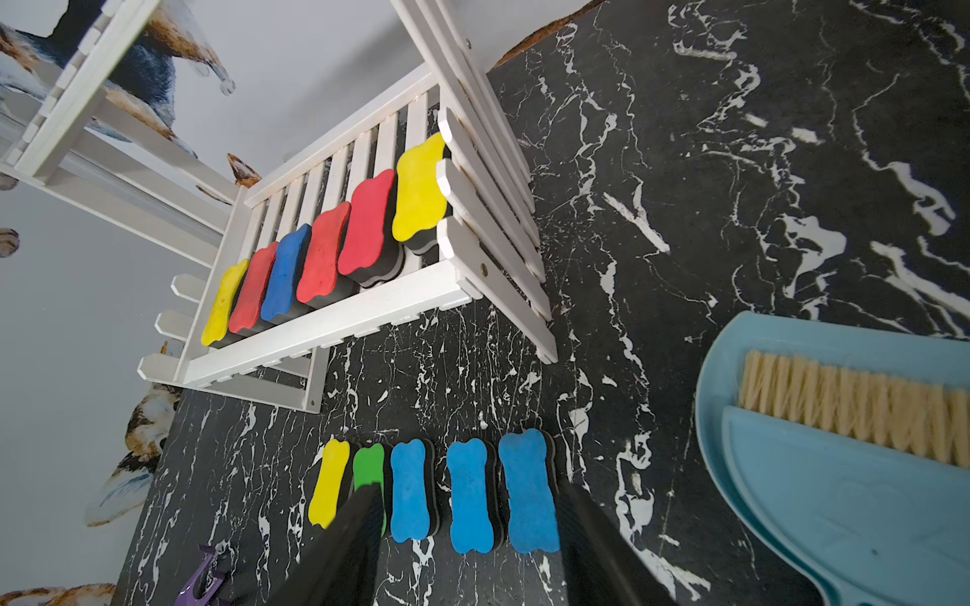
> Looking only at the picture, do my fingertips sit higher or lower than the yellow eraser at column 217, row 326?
In the picture, the fingertips appear lower than the yellow eraser at column 217, row 326.
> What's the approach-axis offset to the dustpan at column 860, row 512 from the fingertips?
The forward offset of the dustpan at column 860, row 512 from the gripper's fingertips along the tool axis is 4.3 cm.
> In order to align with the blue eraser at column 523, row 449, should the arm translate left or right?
Horizontally, the blue eraser at column 523, row 449 is offset from the gripper to the right.
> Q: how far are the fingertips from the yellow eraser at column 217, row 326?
Distance from the claw tips to the yellow eraser at column 217, row 326 is estimated at 27.2 cm.
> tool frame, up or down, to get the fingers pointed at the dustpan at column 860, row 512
For pointing at the dustpan at column 860, row 512, the required vertical shift in the tool frame is down.
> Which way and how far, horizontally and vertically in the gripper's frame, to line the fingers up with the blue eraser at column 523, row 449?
In the gripper frame, pointing the fingers straight at the blue eraser at column 523, row 449 calls for a shift of 3.7 cm right and 10.9 cm down.
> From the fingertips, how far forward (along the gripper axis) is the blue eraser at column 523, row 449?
Measured along the approach axis, the fingertips are short of the blue eraser at column 523, row 449 by 11.6 cm.
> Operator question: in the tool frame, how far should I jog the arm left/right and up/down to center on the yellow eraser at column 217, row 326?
The in-plane displacement from the gripper axis to the yellow eraser at column 217, row 326 amounts to 20.4 cm left and 4.7 cm down.
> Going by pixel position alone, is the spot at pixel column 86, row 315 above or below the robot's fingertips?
In the shot, the spot at pixel column 86, row 315 is above the robot's fingertips.
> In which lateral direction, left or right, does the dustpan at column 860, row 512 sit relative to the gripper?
To bring the tool in line with the dustpan at column 860, row 512, nudge it right.
